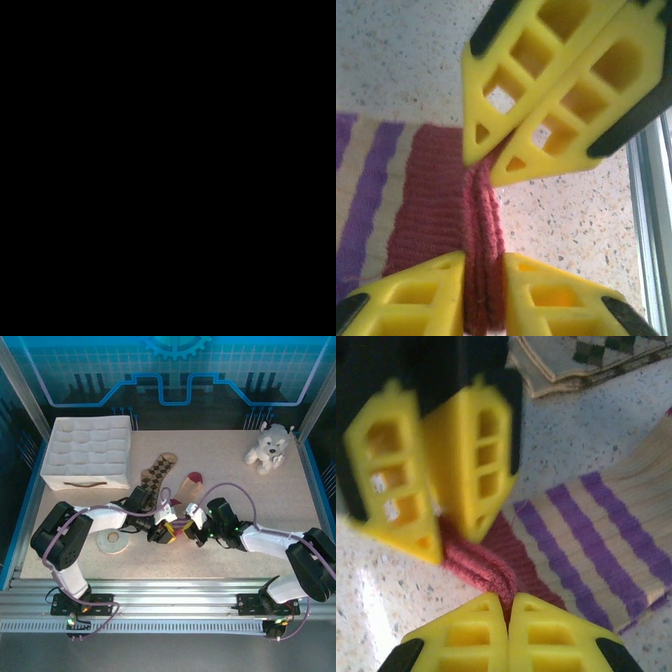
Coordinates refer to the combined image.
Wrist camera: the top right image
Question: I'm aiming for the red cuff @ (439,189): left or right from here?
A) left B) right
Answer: A)

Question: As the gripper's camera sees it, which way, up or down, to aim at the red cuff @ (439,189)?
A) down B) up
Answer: B)

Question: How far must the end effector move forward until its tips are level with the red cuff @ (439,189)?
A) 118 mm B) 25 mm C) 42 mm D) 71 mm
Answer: B)

